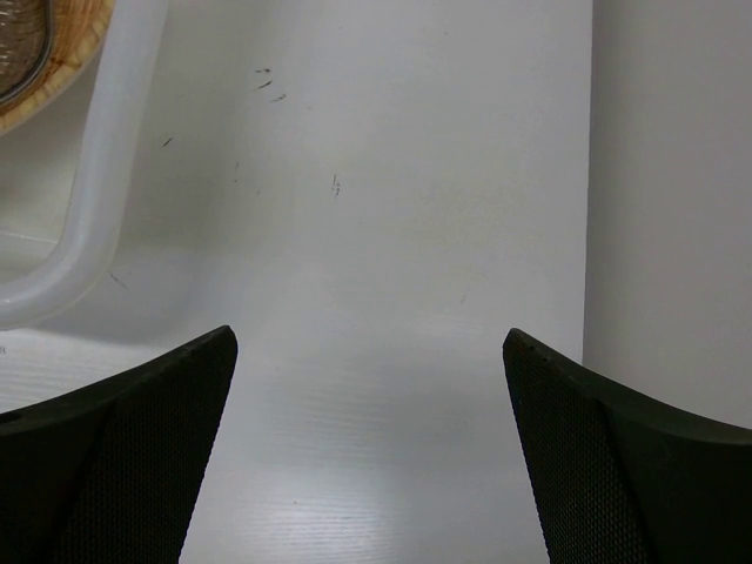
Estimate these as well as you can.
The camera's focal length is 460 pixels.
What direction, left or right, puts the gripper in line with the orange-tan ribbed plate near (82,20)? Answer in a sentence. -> To bring the tool in line with the orange-tan ribbed plate near (82,20), nudge it left.
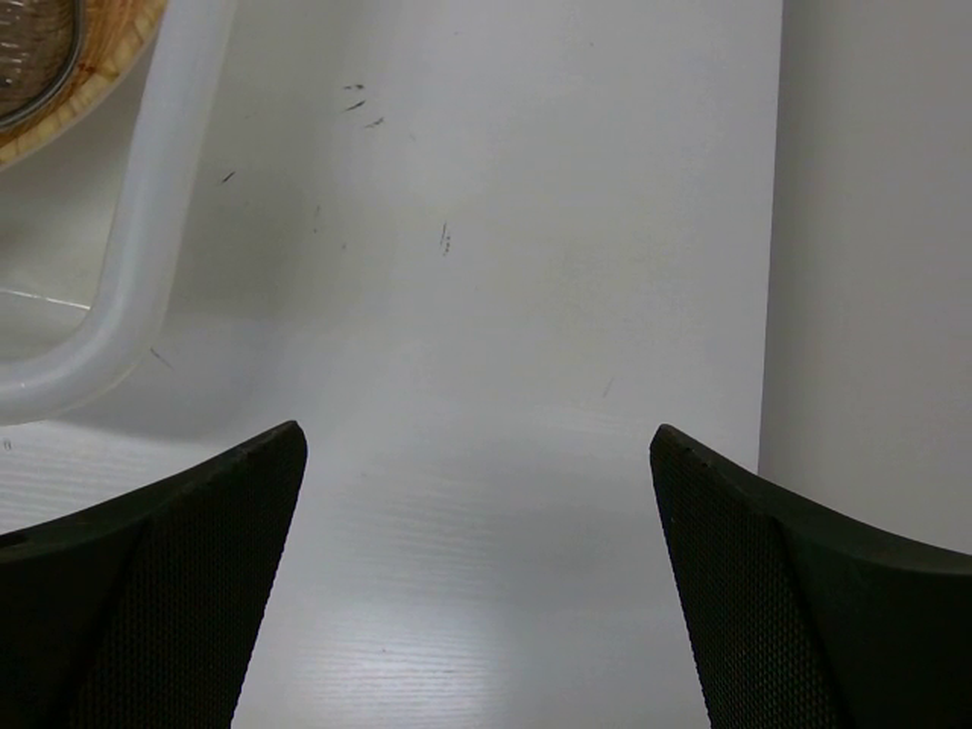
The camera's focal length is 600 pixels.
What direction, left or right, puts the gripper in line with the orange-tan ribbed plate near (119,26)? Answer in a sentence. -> To bring the tool in line with the orange-tan ribbed plate near (119,26), nudge it left.
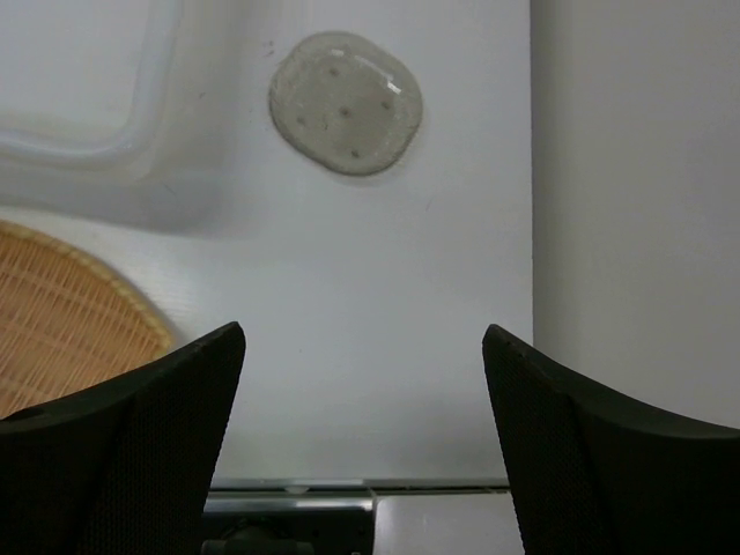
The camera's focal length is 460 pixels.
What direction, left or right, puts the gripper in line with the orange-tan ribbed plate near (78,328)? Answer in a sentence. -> To bring the tool in line with the orange-tan ribbed plate near (78,328), nudge it left.
